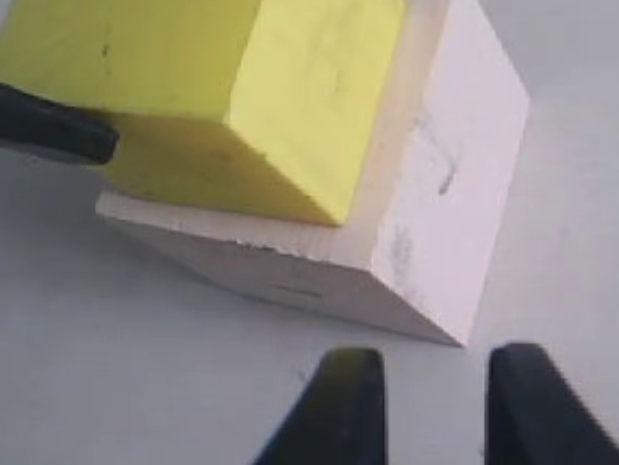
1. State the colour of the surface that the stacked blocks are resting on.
The surface is grey.
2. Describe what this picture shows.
A yellow block sits on top of a pale block on a plain grey surface, with dark gripper fingers at the bottom edge and another dark object touching the yellow block from the left.
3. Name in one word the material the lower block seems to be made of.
Wood
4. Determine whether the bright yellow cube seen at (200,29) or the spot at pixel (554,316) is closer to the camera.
The bright yellow cube seen at (200,29).
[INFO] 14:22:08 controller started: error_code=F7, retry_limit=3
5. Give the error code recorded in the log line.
The error code is F7.
